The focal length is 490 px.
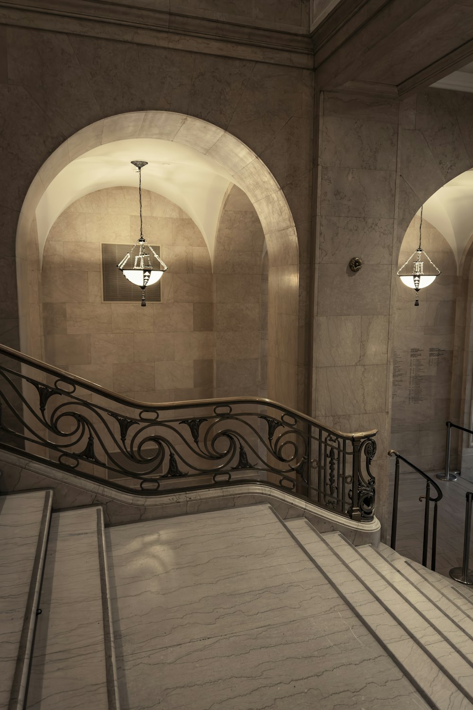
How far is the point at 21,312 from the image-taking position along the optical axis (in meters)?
4.63

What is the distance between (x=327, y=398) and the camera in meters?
5.57

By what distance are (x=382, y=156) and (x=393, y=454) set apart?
3322 mm

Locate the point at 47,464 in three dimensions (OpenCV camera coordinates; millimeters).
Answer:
(-1600, 927, 4180)

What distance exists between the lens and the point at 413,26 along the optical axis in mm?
3859

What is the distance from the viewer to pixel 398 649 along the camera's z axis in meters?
2.94

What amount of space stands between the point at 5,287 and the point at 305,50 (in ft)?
12.5

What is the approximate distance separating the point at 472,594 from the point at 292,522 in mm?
2590

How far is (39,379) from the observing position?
297 inches

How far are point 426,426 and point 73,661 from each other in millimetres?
9667

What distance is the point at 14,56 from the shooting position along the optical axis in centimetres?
432

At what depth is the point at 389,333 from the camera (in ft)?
18.8

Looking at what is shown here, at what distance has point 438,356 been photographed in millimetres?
10750

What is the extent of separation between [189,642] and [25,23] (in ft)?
16.4

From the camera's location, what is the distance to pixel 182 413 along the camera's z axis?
9844 mm

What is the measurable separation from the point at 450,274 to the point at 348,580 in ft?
28.0

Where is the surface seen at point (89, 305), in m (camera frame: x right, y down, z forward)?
(-2.70, -0.91, 9.09)

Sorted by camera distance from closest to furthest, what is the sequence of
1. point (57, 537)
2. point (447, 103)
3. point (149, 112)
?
point (57, 537) < point (149, 112) < point (447, 103)

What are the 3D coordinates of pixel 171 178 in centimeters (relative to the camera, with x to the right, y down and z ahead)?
(-111, -303, 848)

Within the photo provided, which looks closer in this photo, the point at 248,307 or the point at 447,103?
the point at 447,103

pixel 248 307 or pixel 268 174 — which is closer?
pixel 268 174

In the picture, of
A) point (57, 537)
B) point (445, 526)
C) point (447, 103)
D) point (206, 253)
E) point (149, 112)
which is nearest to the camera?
point (57, 537)

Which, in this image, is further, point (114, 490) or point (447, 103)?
point (447, 103)
